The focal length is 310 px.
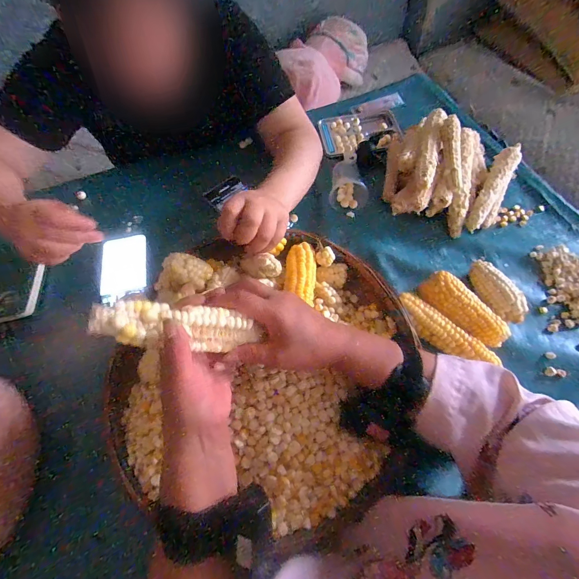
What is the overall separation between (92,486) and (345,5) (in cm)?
148.4

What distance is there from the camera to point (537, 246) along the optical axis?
48.8 centimetres

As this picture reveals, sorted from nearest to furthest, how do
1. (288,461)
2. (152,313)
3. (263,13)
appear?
(152,313) < (288,461) < (263,13)

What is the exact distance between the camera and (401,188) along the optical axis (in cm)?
54.0

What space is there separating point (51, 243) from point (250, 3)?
3.368ft

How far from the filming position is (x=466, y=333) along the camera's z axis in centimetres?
41.3

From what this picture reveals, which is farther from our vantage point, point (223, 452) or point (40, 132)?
point (40, 132)

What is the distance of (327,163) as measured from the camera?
1.916ft

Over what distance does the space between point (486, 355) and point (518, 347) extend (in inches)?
3.06

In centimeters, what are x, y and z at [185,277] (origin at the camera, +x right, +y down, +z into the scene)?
(-13.0, -1.4, 39.0)

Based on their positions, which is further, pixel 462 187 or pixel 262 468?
pixel 462 187

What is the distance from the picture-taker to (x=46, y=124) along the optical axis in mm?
567

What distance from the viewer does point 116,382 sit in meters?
0.374

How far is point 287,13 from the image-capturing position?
3.380ft

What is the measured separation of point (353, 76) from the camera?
1091mm

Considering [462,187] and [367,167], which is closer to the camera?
[462,187]

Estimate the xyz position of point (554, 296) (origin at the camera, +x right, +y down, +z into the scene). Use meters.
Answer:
(0.394, 0.010, 0.464)

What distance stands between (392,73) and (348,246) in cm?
106.8

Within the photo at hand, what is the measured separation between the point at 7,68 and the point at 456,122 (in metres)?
0.731

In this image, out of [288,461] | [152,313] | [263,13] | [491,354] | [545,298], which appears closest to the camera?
[152,313]

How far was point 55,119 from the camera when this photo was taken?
57.2 cm

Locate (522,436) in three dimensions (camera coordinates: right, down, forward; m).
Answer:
(0.199, 0.126, 0.267)

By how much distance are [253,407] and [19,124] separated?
0.635 m
